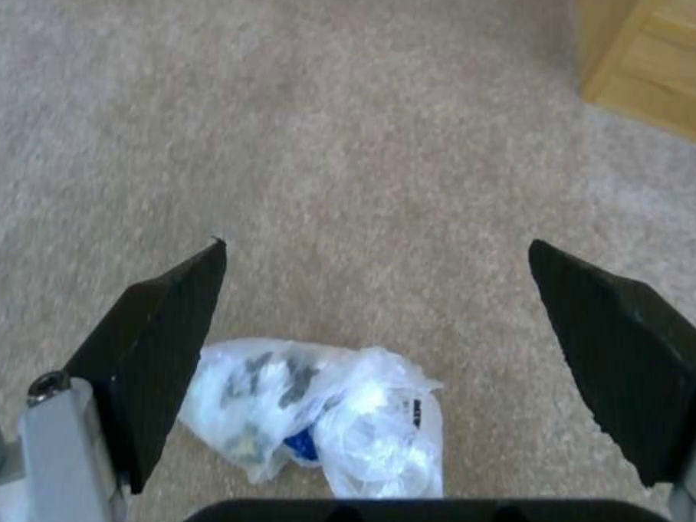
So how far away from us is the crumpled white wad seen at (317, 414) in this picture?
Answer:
About 21.4 centimetres
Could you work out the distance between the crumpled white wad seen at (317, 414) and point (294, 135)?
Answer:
About 24.3 centimetres
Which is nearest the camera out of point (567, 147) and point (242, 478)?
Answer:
Point (242, 478)
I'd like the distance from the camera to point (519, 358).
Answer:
About 32.0 centimetres
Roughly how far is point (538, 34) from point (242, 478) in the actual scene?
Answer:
About 55.4 centimetres
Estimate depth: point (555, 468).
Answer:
About 28.4 centimetres
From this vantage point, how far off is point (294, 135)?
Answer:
About 38.9 centimetres
